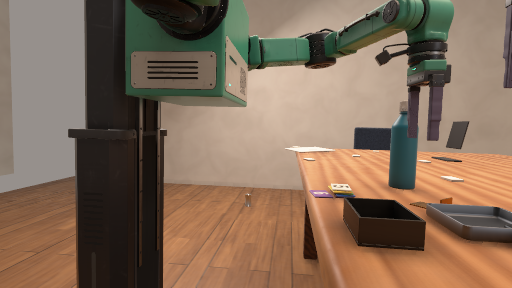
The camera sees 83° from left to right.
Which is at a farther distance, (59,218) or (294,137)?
(294,137)

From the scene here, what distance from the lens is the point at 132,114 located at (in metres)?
0.530

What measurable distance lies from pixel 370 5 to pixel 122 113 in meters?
4.126

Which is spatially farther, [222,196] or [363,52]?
[363,52]

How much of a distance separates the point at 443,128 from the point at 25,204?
501.6 cm

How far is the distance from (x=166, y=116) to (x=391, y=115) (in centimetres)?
314.5

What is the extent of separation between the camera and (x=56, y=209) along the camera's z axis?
288.1 centimetres

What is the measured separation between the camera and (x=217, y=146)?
4157mm

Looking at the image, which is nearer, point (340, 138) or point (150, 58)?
point (150, 58)

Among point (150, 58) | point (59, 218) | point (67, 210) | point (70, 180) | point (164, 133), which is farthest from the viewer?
point (70, 180)

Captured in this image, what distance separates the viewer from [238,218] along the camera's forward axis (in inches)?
108.18

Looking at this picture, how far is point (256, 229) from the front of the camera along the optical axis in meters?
2.470

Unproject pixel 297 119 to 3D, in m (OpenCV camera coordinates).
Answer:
(0.577, -0.340, 4.001)

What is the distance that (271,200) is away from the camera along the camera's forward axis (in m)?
3.440

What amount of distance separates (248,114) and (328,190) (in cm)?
344.0

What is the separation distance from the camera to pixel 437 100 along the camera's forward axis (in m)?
0.522

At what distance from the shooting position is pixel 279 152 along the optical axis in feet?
13.314

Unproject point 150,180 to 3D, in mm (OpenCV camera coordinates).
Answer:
(-219, 76, 598)

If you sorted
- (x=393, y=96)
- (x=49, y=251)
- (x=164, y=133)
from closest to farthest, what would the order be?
1. (x=164, y=133)
2. (x=49, y=251)
3. (x=393, y=96)

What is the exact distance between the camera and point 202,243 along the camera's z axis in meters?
2.152

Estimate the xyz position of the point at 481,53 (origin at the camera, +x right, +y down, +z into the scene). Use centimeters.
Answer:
(288.2, -115.6, 368.0)

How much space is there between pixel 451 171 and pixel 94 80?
1.164 meters

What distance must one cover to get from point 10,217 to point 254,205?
90.11 inches
